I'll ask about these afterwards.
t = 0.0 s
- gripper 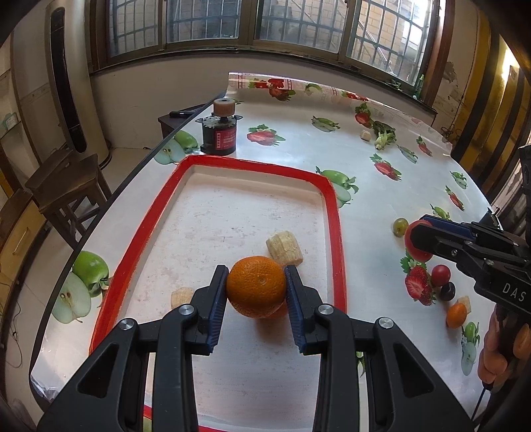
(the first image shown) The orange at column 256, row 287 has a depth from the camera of 98 mm.
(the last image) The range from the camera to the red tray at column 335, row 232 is 215 mm.
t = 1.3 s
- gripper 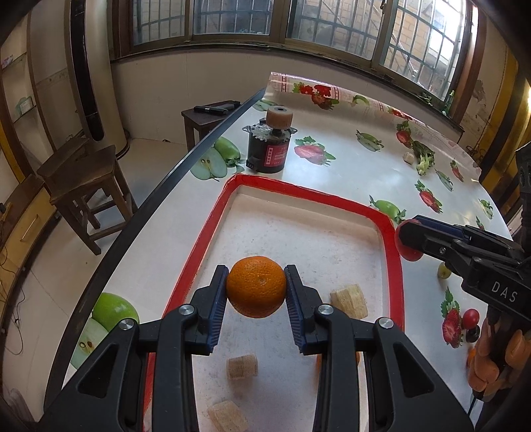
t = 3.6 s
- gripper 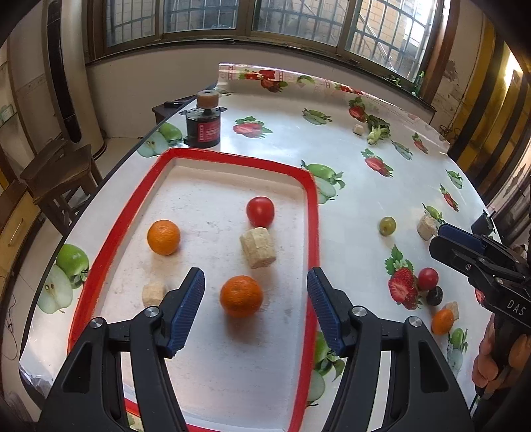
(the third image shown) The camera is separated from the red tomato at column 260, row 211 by 214 mm.
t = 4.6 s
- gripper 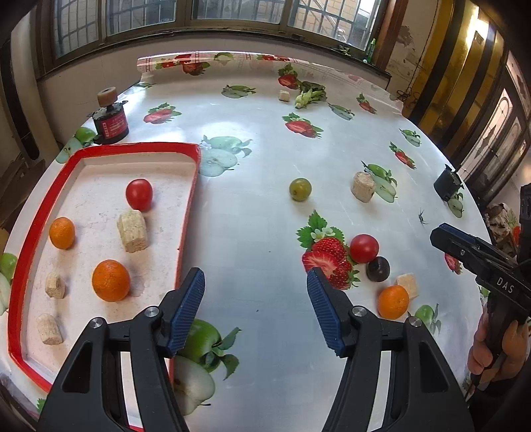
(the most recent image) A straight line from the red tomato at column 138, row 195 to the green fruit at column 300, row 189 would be 173 mm long.
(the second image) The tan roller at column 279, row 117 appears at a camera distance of 230 mm.
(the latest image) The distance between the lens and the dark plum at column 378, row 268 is 179 mm.
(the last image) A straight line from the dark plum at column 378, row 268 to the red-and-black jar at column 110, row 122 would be 411 mm long.
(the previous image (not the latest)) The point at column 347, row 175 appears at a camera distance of 317 mm.
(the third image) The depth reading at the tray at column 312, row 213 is 230 mm.
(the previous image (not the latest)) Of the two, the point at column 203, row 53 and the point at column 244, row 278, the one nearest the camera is the point at column 244, row 278.
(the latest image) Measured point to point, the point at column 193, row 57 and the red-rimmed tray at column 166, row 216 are 414 mm apart.
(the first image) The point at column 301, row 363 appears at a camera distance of 144 mm.
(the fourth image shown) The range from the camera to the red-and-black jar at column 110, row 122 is 235 mm.
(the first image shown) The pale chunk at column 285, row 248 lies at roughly 193 mm from the camera.
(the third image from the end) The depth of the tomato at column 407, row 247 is 121 mm.
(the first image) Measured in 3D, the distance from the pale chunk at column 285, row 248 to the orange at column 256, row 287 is 98 mm.
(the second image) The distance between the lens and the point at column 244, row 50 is 945 mm.
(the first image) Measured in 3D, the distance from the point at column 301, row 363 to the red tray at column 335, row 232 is 141 mm.
